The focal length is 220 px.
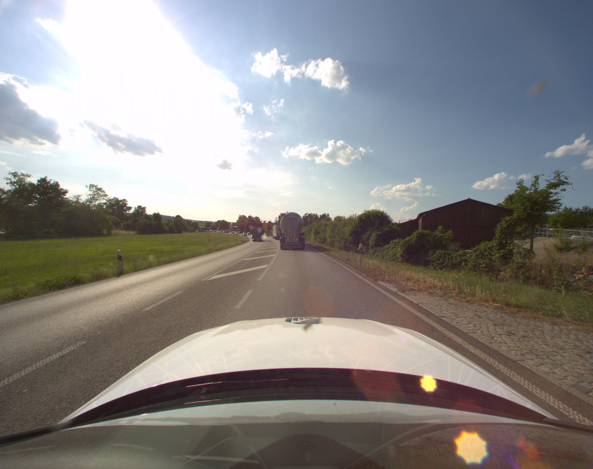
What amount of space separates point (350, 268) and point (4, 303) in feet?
34.8

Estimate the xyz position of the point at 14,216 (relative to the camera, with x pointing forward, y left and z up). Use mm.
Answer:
(43494, 56150, 3240)

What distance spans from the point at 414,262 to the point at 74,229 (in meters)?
70.4

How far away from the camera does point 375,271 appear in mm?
8326

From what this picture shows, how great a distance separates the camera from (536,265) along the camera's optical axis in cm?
677

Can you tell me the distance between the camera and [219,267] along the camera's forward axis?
10.6 metres

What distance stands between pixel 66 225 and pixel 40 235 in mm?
6886

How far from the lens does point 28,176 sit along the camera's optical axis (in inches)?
1780

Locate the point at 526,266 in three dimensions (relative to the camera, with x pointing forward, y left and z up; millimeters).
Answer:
(7627, -7746, -1119)

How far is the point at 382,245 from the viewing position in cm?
1504

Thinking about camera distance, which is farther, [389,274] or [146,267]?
[146,267]

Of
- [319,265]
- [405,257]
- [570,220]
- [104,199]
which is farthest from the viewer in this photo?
[104,199]

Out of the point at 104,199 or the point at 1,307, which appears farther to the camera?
the point at 104,199

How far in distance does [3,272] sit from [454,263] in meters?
20.8

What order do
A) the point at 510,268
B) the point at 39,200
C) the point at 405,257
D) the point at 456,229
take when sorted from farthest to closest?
the point at 39,200 → the point at 456,229 → the point at 405,257 → the point at 510,268

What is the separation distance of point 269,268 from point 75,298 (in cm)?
616

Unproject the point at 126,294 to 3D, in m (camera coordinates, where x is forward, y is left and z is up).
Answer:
(5.92, 4.64, -1.62)

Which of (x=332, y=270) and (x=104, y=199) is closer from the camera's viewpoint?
(x=332, y=270)

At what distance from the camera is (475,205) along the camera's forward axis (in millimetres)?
32752

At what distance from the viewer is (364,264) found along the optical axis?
1037 centimetres

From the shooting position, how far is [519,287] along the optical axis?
5.64 metres

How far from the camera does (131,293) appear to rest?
6024 millimetres

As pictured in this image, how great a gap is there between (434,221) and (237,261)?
109 ft
